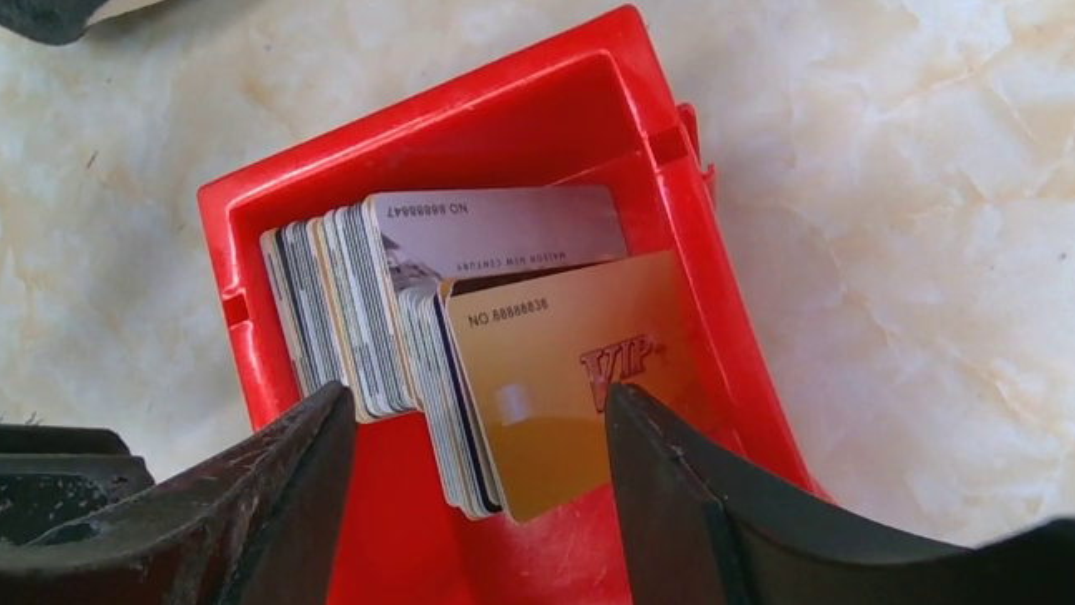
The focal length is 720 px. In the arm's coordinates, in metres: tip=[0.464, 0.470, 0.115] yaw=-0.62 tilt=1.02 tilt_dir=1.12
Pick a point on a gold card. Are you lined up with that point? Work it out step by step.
Gold card: at (577, 331)
Spot straight below the gripper: (503, 394)
Gap right in the picture ≈ 0.014 m
Gap up in the picture ≈ 0.016 m
Picture right, in the arm's axes = (cos(yaw), sin(yaw)) = (cos(-0.62), sin(-0.62)) = (0.814, -0.581)
Picture up, in the arm's axes = (-sin(yaw), cos(yaw)) = (0.581, 0.814)
Move = gap right × picture right + gap up × picture up = 0.014 × (0.814, -0.581) + 0.016 × (0.581, 0.814) = (0.021, 0.005) m
Target = tip + move = (0.464, 0.470) + (0.021, 0.005) = (0.485, 0.475) m
Distance to move = √(0.021² + 0.005²) = 0.022 m
Lined up (within 0.02 m)? 0.022 ≥ 0.02, so no
